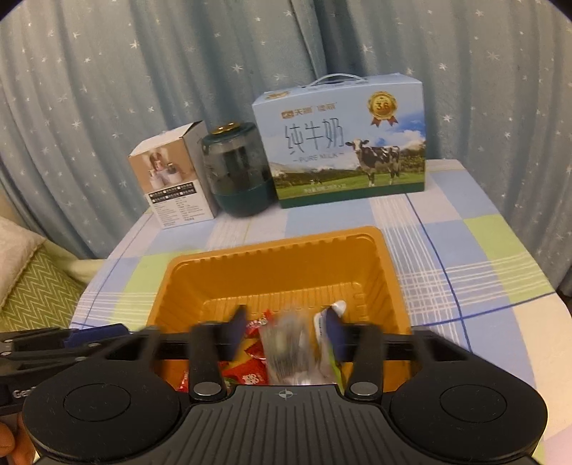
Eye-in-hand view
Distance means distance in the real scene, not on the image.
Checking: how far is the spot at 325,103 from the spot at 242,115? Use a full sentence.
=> The actual distance between the spot at 325,103 and the spot at 242,115 is close to 14.1 inches.
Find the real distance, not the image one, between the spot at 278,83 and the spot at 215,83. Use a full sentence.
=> The direct distance between the spot at 278,83 and the spot at 215,83 works out to 8.1 inches.
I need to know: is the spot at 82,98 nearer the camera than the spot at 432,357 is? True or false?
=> false
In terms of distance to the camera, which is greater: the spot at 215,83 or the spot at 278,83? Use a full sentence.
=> Between the spot at 215,83 and the spot at 278,83, the one lying at greater depth is the spot at 215,83.
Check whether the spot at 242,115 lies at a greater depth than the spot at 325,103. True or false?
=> true
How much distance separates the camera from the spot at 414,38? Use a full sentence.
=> The range from the camera to the spot at 414,38 is 15.8 inches.
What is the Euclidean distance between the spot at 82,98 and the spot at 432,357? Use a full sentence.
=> The vector from the spot at 82,98 to the spot at 432,357 has a length of 37.8 inches.
